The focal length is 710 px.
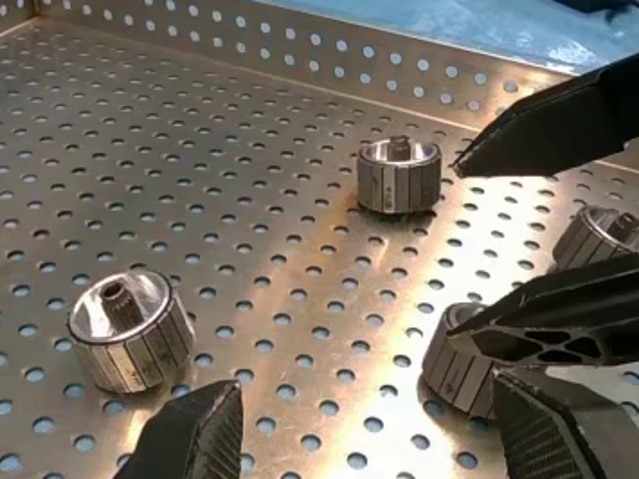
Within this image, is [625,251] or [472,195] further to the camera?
[472,195]

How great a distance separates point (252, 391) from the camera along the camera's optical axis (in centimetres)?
22.3

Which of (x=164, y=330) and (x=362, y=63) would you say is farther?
(x=362, y=63)

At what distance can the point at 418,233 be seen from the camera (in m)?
0.30

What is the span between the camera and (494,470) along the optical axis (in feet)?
0.67

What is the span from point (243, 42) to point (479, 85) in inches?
5.07

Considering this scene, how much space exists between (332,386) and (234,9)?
9.38 inches

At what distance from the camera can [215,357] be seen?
0.770 ft

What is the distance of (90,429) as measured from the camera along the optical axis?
208mm

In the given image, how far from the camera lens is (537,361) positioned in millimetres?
191

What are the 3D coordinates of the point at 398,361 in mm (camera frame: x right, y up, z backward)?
(27, -42, -240)

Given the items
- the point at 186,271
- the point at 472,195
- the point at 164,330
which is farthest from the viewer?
the point at 472,195

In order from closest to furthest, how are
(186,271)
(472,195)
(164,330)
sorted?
(164,330)
(186,271)
(472,195)

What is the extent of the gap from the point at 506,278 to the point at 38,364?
17.6cm

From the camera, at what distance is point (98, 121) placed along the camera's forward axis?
34.6 cm

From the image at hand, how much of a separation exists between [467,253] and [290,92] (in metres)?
0.15

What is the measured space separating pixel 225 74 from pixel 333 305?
18.4cm

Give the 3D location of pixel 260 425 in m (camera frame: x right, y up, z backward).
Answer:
(-0.018, -0.058, -0.215)

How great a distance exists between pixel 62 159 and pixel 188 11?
4.99 inches

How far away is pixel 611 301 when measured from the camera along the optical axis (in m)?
0.16

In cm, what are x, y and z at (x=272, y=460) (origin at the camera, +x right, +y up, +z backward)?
(-1.4, -6.5, -20.3)

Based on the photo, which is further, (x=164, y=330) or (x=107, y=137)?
(x=107, y=137)

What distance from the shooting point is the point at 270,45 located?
38.9 centimetres
